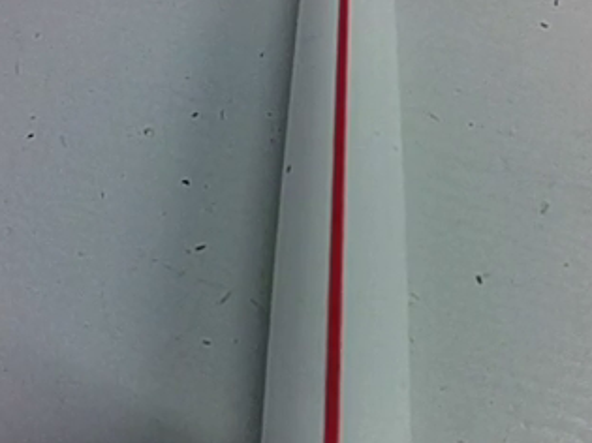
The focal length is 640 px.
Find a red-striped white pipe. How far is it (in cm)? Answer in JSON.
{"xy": [337, 406], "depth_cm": 10.1}
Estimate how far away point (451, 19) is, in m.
0.168
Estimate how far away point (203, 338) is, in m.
0.122
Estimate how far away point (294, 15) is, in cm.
17.2
